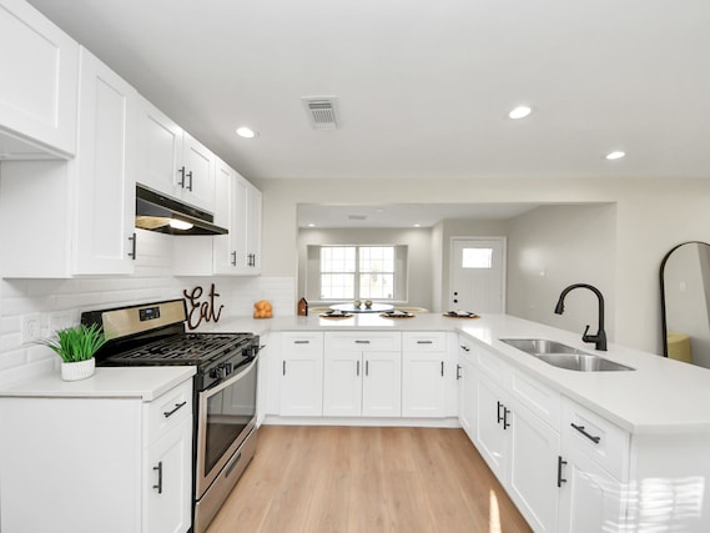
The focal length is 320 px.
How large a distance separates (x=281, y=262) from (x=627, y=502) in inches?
125

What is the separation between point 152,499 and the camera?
4.27 ft

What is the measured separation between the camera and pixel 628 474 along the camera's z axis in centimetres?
104

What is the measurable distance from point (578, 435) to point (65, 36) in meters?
2.44

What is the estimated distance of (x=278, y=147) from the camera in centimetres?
272

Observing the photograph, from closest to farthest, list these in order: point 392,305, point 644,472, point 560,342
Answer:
point 644,472
point 560,342
point 392,305

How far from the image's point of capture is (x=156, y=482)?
1.32 metres

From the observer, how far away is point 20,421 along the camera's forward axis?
4.16 feet

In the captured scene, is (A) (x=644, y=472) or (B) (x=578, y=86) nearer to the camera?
(A) (x=644, y=472)

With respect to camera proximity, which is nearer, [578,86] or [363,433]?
[578,86]

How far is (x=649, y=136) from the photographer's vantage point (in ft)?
7.97

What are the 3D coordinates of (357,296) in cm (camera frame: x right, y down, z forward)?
(7, 71, 770)

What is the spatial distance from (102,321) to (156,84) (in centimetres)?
133

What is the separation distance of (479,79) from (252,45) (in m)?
1.16

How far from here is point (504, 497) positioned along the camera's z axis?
1979 millimetres

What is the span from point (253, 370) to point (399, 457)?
4.19 feet

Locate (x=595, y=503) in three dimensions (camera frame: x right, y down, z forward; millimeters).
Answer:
(881, 866, 1164)

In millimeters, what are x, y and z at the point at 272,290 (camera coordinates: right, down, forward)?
(-905, 262, 3582)

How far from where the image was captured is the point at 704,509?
1069mm

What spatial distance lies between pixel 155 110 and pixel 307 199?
1944 millimetres

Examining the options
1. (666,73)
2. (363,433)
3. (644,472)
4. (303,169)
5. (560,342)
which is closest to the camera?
(644,472)

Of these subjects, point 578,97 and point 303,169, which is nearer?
point 578,97

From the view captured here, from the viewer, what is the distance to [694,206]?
11.3 ft
